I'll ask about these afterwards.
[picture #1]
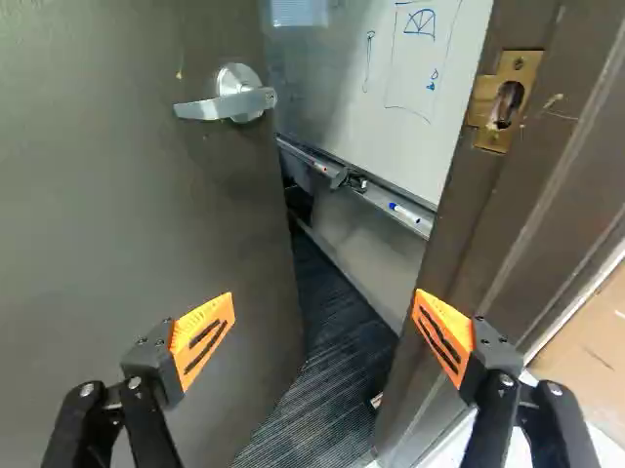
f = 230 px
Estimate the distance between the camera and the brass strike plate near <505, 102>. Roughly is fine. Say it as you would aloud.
one hundred eighty millimetres
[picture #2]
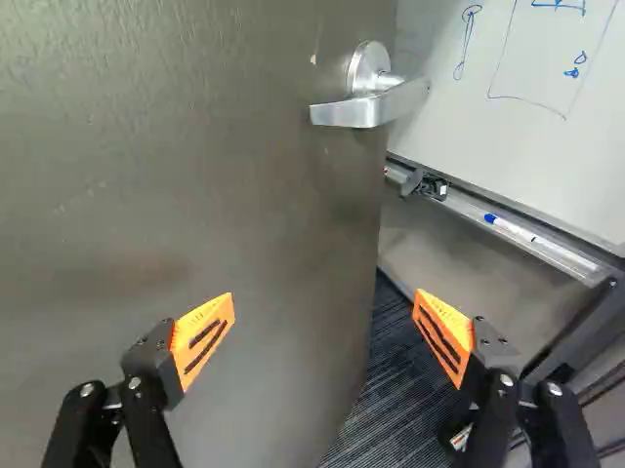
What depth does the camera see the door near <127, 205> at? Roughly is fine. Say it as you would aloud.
one hundred thirty-four millimetres
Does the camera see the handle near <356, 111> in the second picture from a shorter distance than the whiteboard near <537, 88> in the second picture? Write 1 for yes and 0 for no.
1
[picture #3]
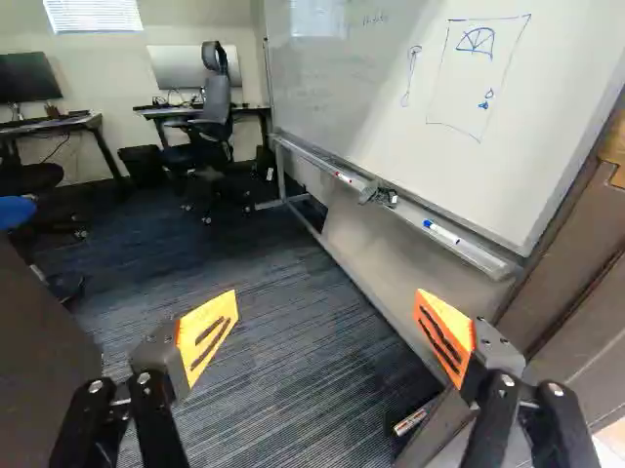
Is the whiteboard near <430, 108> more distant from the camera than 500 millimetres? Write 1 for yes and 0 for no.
1
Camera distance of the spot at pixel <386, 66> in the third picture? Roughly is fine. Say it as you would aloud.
seven hundred twenty-one millimetres
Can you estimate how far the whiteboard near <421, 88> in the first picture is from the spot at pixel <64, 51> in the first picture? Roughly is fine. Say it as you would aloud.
six hundred thirty millimetres
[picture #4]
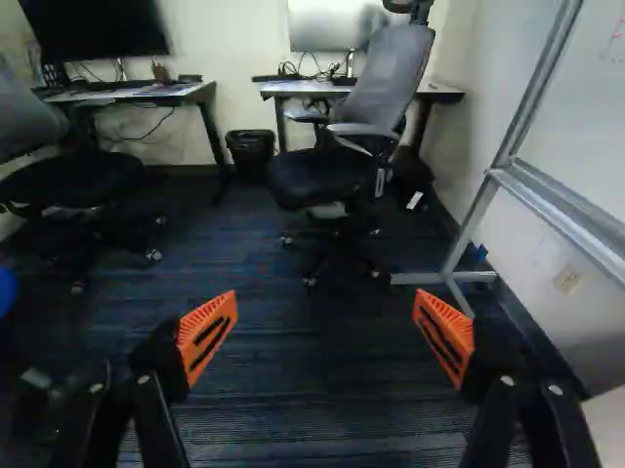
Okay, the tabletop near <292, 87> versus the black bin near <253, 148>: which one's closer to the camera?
the tabletop
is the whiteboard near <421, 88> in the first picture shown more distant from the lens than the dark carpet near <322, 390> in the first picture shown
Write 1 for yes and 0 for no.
0
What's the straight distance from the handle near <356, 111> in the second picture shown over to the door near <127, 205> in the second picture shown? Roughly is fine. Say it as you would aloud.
one hundred seventy-seven millimetres
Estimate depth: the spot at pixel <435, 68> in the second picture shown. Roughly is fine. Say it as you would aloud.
six hundred twenty-eight millimetres
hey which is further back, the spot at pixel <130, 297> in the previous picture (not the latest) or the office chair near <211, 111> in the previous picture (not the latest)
the office chair near <211, 111> in the previous picture (not the latest)
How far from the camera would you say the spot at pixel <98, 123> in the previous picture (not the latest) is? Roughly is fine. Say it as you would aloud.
two thousand two hundred twenty-three millimetres
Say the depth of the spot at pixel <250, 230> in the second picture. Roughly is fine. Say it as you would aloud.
two hundred eight millimetres
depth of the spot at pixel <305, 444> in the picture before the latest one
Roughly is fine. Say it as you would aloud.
eight hundred four millimetres
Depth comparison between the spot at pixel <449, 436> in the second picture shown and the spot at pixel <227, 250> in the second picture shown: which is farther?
the spot at pixel <449, 436> in the second picture shown
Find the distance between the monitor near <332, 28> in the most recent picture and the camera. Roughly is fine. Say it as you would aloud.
one thousand four hundred seventy-eight millimetres
